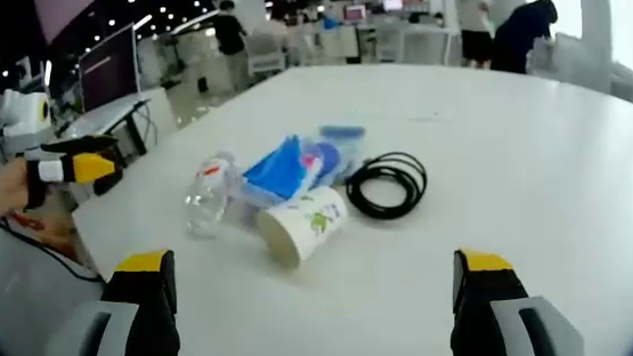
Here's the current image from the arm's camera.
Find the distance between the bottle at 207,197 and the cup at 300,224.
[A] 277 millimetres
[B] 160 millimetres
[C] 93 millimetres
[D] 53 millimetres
B
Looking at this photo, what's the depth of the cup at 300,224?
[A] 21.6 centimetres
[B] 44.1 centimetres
A
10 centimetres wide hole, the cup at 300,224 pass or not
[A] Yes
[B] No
A
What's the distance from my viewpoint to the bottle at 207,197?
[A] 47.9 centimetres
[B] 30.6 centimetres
B
